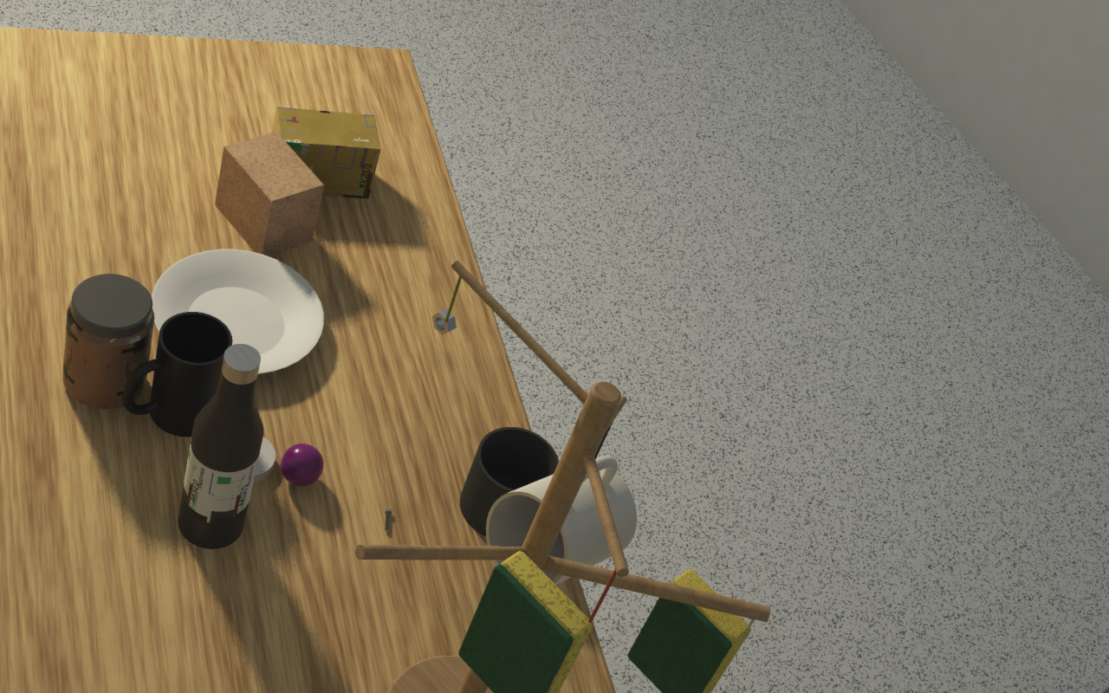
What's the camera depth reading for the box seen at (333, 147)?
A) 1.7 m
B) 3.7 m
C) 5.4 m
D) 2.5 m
A
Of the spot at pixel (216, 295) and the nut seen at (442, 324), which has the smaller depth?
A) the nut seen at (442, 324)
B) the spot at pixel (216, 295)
A
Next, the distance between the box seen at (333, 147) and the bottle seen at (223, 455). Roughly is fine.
0.5 m
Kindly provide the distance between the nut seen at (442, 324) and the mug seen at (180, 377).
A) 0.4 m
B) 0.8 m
A
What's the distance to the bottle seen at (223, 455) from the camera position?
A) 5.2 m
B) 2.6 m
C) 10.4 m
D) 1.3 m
D
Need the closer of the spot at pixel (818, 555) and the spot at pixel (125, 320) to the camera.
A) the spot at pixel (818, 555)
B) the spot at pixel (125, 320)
B
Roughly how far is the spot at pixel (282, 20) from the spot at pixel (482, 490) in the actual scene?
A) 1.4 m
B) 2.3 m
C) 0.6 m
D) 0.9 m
B
